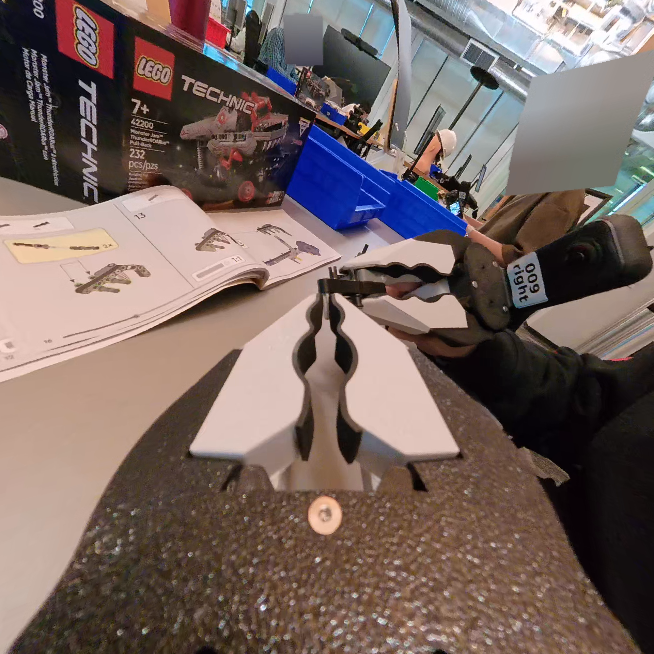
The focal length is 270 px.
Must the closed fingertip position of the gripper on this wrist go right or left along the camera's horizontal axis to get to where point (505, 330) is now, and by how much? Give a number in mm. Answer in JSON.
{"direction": "right", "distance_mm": 198}

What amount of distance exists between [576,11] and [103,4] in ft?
19.52

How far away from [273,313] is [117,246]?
0.13 meters

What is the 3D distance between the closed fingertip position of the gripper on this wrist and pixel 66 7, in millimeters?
242

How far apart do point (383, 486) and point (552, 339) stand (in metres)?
4.54

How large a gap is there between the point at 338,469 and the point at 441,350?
0.15 metres

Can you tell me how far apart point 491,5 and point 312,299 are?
628.6 centimetres

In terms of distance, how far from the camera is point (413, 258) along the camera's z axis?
193 mm

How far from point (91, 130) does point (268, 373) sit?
0.26 m

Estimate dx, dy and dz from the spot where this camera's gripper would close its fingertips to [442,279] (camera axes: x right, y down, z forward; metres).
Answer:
(0.098, -0.026, 0.078)

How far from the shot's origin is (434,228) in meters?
0.72

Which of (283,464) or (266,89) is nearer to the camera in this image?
(283,464)

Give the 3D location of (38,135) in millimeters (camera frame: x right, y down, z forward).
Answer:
(-216, -144, 206)

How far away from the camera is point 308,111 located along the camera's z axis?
37.0cm

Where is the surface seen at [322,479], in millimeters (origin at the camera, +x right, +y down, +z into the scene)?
(-3, 96, 173)

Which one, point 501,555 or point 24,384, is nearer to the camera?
point 501,555

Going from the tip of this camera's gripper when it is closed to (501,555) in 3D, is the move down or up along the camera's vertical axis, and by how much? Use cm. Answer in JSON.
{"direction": "down", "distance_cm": 5.2}

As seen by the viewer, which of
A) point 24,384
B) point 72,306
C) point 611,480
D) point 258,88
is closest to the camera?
point 24,384

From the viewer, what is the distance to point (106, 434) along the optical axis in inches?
5.37

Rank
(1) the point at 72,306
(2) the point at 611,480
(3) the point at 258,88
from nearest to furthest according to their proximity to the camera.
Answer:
(1) the point at 72,306 < (2) the point at 611,480 < (3) the point at 258,88

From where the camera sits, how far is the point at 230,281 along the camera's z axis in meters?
0.23

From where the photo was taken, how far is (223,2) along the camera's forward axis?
425.7 cm

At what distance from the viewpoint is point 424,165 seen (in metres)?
2.42

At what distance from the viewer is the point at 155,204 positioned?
0.24m

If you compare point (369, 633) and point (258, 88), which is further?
point (258, 88)

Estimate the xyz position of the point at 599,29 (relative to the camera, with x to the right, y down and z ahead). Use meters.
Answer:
(3.160, -3.456, 3.184)

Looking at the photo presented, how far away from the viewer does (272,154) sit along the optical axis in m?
0.36
